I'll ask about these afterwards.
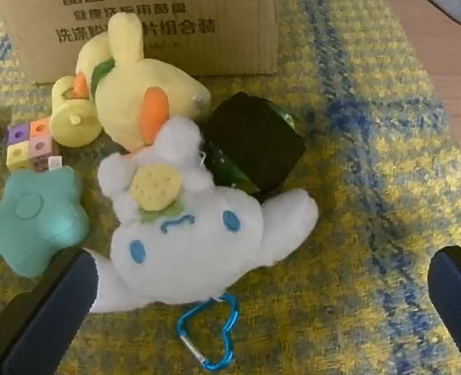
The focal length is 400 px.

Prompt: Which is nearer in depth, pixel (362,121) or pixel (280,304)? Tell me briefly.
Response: Should be pixel (280,304).

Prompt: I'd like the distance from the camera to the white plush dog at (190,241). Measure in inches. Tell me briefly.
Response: I'd say 7.7 inches.

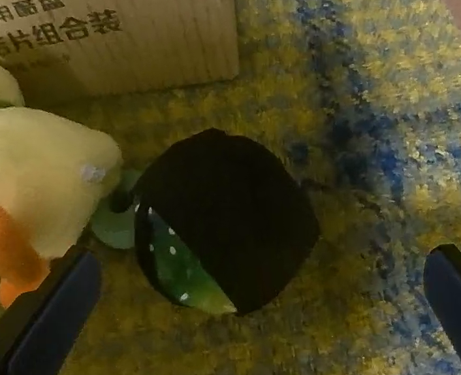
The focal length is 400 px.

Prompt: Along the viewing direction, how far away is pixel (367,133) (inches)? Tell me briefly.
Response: Looks like 7.0 inches.

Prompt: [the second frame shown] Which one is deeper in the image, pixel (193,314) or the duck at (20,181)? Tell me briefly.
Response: That would be pixel (193,314).

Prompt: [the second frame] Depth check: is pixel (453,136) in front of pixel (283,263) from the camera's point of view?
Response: no

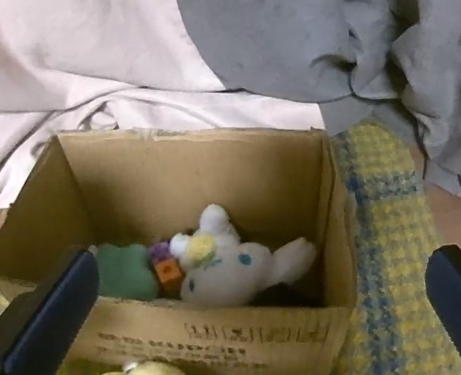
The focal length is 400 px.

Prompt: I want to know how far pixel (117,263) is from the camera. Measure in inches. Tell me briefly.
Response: Pixel (117,263) sits about 14.0 inches away.

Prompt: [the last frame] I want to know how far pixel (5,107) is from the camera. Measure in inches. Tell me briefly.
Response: Its depth is about 17.0 inches.

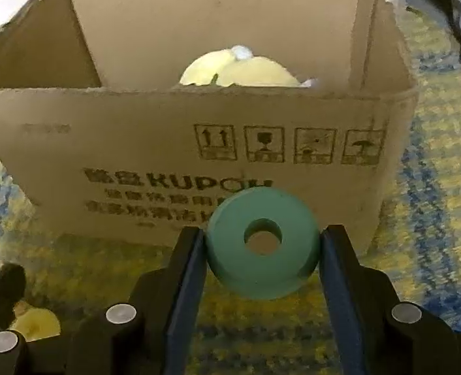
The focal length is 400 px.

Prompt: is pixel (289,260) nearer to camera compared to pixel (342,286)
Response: no

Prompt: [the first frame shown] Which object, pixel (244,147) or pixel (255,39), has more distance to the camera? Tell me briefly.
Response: That's pixel (255,39).

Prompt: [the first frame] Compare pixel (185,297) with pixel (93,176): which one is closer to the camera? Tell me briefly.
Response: Pixel (185,297) is closer to the camera.

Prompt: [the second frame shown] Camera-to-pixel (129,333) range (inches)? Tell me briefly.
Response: The camera is 6.1 inches from pixel (129,333).

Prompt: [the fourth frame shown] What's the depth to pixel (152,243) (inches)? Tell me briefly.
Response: The camera is 11.2 inches from pixel (152,243).

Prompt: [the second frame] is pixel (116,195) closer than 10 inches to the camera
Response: yes

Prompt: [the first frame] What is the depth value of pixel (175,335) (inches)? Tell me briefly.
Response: The camera is 8.5 inches from pixel (175,335).

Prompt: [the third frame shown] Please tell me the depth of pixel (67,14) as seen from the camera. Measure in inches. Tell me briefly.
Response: Maybe 15.0 inches.

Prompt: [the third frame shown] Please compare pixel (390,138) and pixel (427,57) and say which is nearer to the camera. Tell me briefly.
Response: Pixel (427,57) is closer.

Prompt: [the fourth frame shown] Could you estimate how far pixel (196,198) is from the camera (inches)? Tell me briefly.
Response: Somewhere near 8.7 inches.

